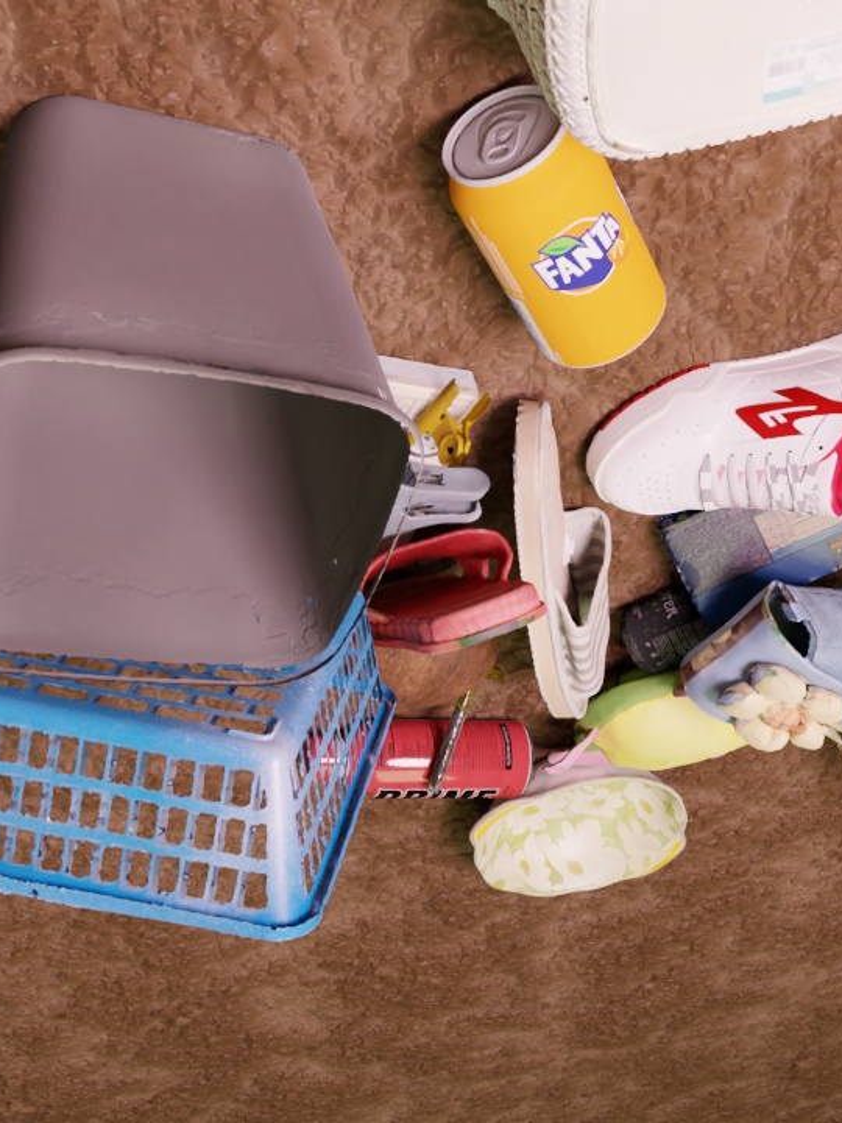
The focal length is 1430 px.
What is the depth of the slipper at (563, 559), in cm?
96.0
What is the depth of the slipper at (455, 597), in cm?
89.3
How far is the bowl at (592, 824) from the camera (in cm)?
125.2
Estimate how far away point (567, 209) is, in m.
0.720
